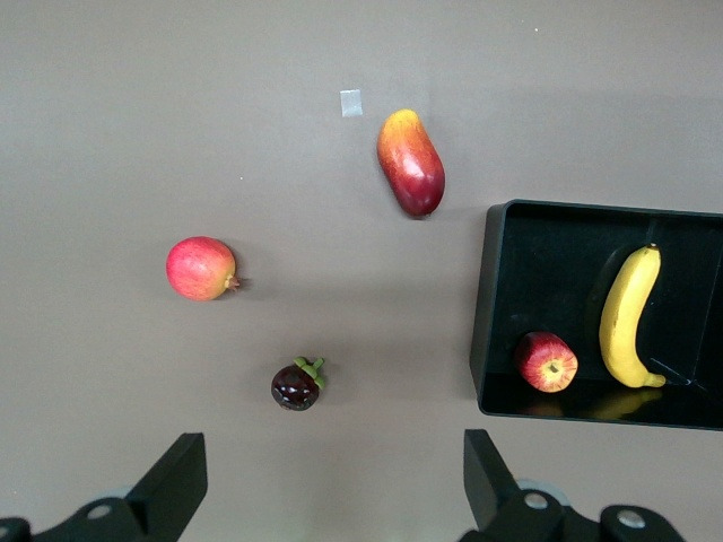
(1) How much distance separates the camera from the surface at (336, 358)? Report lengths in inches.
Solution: 23 in
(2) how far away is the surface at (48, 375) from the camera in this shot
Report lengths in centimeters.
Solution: 60 cm
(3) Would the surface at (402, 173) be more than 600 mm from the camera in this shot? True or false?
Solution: false
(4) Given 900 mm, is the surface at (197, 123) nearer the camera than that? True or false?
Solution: true
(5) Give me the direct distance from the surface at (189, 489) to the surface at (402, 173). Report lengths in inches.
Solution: 16 in
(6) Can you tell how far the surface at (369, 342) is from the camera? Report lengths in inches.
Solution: 23 in
